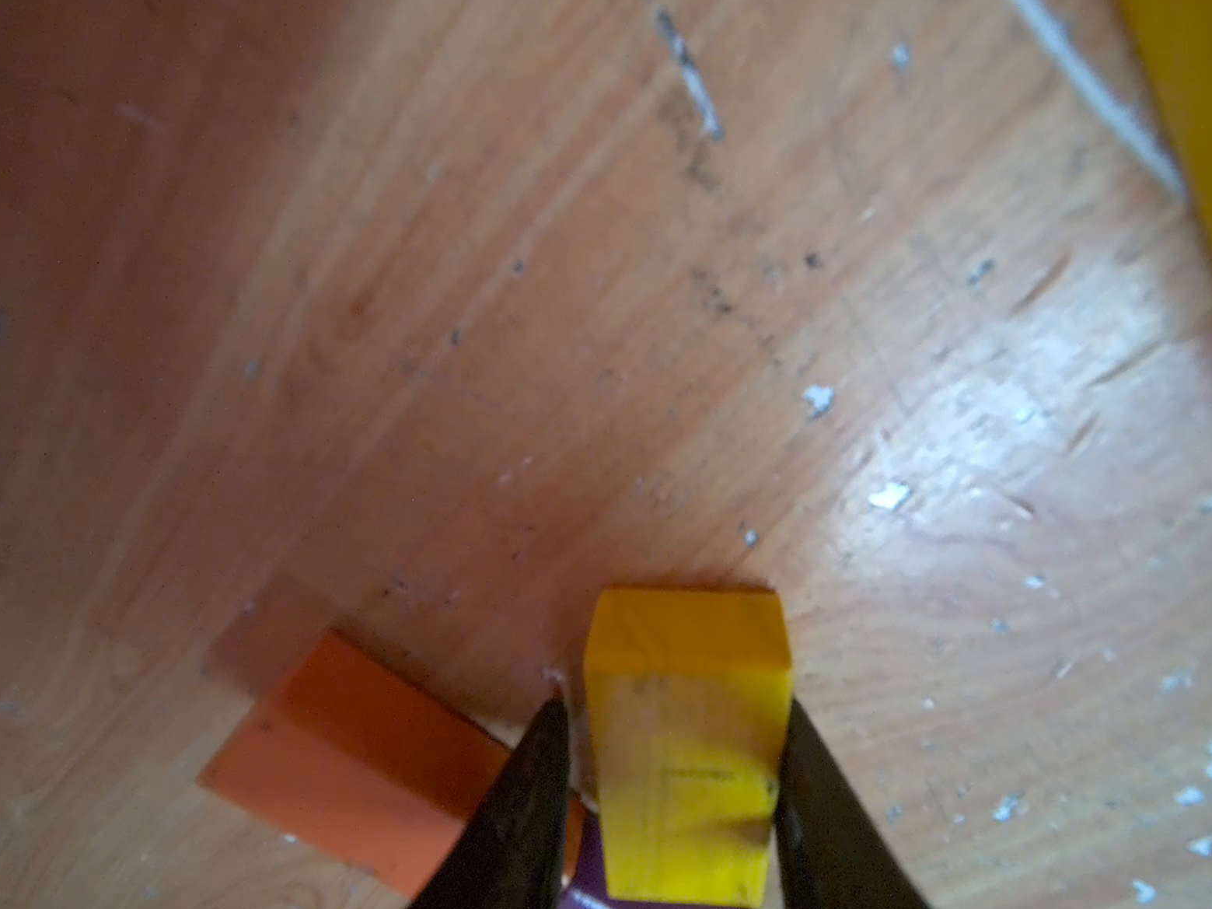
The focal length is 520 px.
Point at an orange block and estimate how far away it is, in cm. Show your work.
Location: (346, 761)
Edge pixels: (306, 841), (409, 684)
Apparent size = sqrt((409 - 306)^2 + (841 - 684)^2) = 188 px
True size: about 3.2 cm
Distance = focal length * true size / apparent size = 520 * 3.2 / 188 = 8.9 cm
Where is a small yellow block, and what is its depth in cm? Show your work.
Location: (688, 673)
Edge pixels: (594, 746), (781, 751)
Apparent size = sqrt((781 - 594)^2 + (751 - 746)^2) = 187 px
True size: about 2.7 cm
Distance = focal length * true size / apparent size = 520 * 2.7 / 187 = 7.5 cm
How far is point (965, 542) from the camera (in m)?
0.075
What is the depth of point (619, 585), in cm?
8.2
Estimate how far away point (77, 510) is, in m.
0.081
